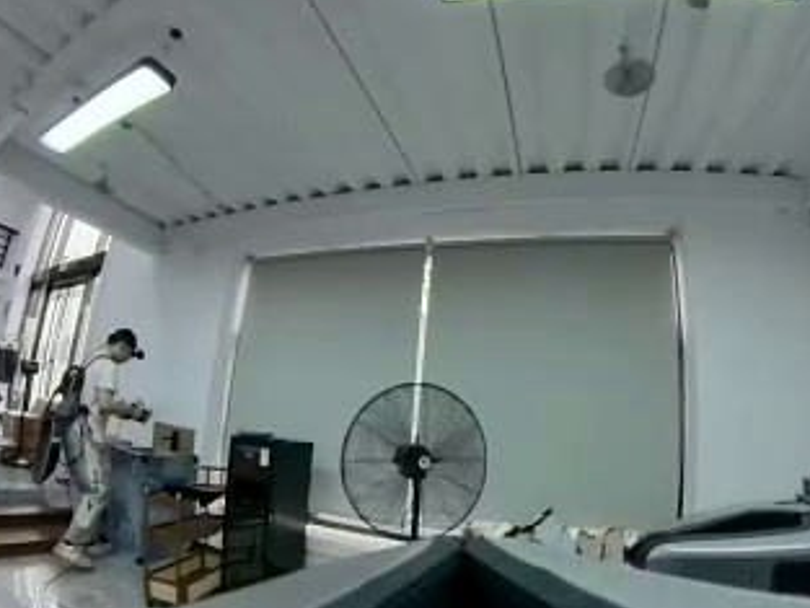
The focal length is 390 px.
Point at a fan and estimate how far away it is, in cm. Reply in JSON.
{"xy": [415, 448], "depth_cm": 189.6}
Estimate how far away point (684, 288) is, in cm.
224.6
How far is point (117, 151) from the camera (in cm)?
212.7
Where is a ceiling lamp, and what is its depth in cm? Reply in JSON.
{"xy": [143, 81], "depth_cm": 123.3}
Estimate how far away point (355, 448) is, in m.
1.954
